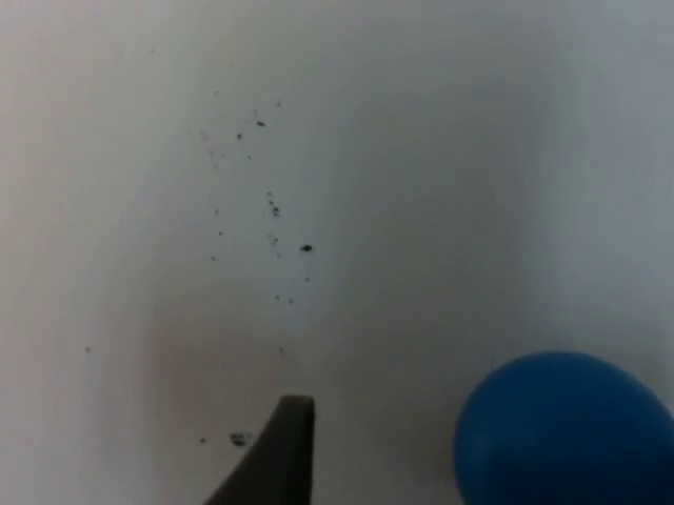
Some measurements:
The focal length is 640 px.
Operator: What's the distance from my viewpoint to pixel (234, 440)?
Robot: 0.148 m, roughly.
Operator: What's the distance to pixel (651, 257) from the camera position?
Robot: 0.141 m, roughly.
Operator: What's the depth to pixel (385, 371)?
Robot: About 0.145 m from the camera.
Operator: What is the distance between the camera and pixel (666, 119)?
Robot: Its depth is about 0.140 m.
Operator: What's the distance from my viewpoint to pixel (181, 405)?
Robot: I'd estimate 0.148 m.
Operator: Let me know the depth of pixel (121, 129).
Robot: The depth is 0.148 m.
